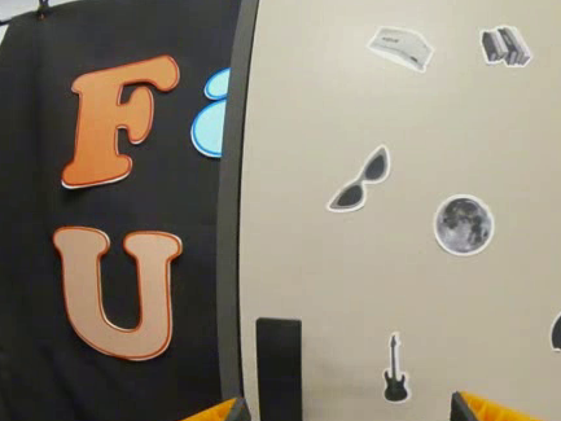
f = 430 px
depth of pixel (289, 327)
Answer in cm. Answer in a sentence. Answer: I'd say 28 centimetres.
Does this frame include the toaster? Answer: No
Any guitar in view? Answer: Yes
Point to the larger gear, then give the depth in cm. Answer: I don't see any larger gear in this image.
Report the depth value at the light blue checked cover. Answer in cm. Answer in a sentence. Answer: I don't see any light blue checked cover in this image.
What is the distance between pixel (397, 244) and pixel (333, 399), measured point to point? Answer in cm. Tell me briefly. Answer: roughly 15 centimetres
